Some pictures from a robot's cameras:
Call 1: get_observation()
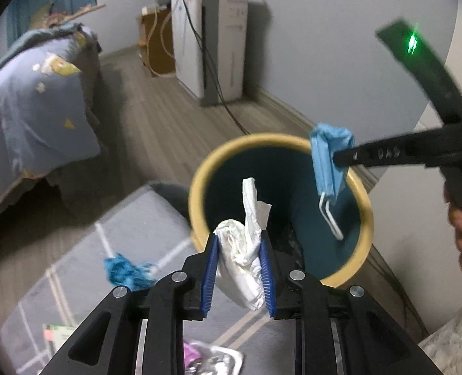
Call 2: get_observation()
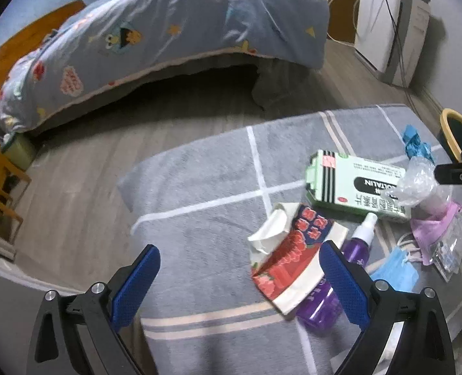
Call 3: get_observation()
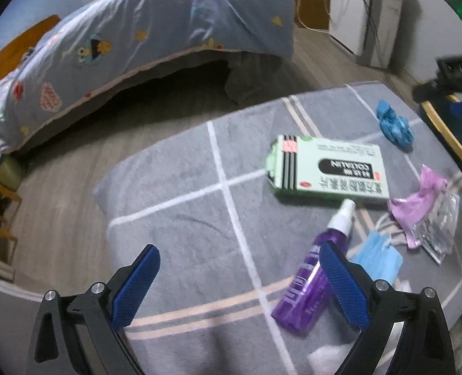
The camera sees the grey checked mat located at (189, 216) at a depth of 20.5 centimeters.
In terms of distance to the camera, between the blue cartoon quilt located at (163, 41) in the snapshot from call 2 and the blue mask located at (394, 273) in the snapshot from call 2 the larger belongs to the blue cartoon quilt.
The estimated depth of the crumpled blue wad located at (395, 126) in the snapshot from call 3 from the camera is 19.3 centimeters.
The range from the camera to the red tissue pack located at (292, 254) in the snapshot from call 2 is 16.3 centimeters.
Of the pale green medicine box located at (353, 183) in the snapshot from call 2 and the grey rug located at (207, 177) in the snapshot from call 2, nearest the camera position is the pale green medicine box.
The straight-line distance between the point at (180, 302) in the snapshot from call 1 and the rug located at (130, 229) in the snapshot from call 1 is 22.4 centimeters.
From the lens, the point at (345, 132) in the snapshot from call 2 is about 24.6 centimeters away.
